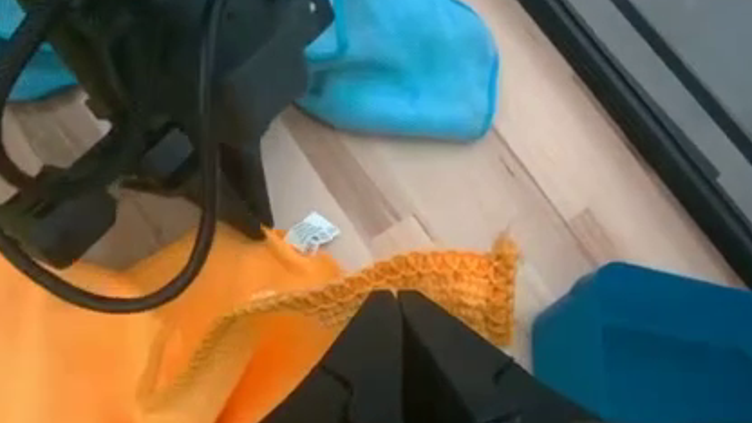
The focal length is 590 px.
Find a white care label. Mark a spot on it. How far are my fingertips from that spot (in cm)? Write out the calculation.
Where the fingertips would meet: pixel (391, 310), depth ≈ 10.9 cm
White care label: pixel (315, 232), depth ≈ 33.5 cm
Forward = object depth - fingertip depth = 33.5 - 10.9 = 22.6 cm
Right of the fingertips ≈ -2.1 cm
Down from the fingertips ≈ -0.6 cm
Distance = √(forward² + right² + down²) = √(22.6² + (-2.1)² + (-0.6)²) = 22.7 cm
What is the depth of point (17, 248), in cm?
22.5
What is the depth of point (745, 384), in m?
0.373
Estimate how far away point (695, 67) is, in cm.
183.6
